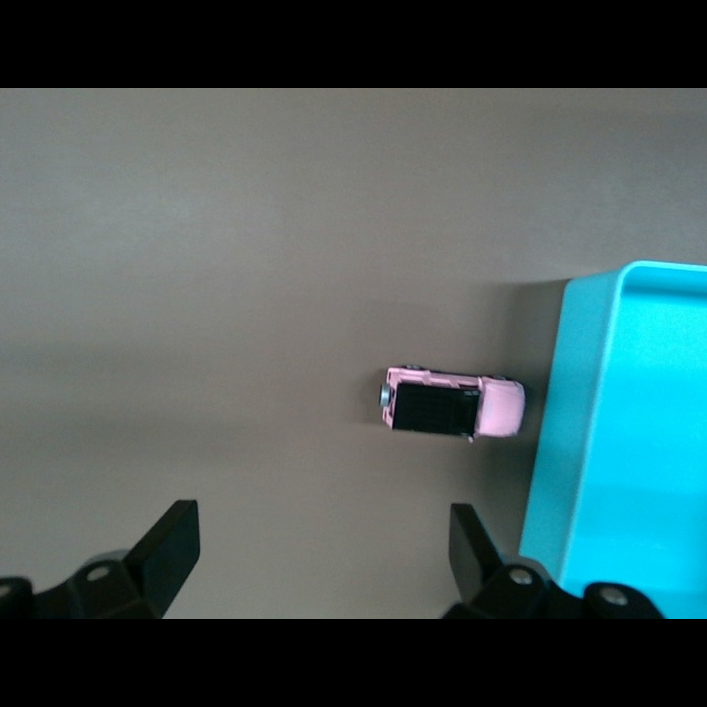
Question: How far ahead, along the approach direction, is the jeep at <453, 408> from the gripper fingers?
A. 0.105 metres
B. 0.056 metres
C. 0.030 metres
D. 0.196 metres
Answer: D

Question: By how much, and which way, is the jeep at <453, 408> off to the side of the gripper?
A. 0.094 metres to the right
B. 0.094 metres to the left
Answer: A

